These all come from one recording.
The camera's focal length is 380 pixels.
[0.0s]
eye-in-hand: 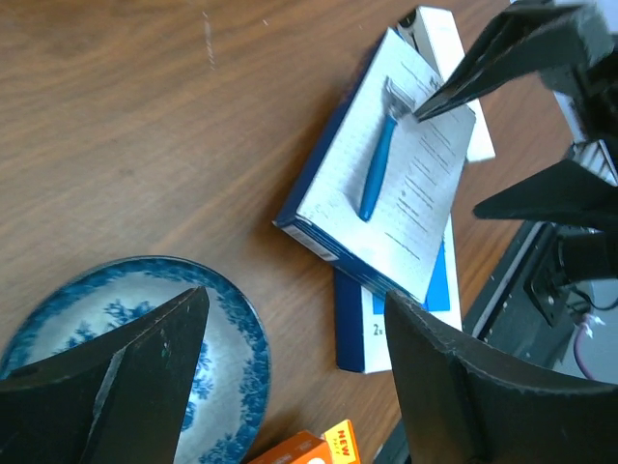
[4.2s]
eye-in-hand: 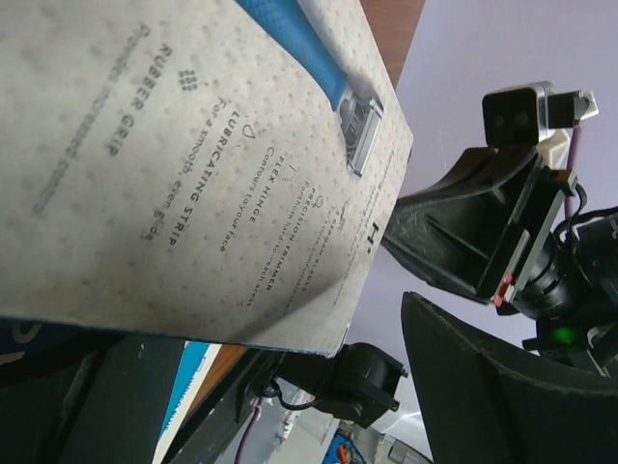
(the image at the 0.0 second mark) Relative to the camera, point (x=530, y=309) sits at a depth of 452 millimetres.
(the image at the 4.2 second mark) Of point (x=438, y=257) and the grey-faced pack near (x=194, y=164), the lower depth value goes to the grey-faced pack near (x=194, y=164).
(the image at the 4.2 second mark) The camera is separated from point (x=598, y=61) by 476 millimetres.
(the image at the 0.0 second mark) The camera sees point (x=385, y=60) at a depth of 287 millimetres.
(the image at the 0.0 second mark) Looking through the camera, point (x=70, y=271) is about 208 millimetres away.
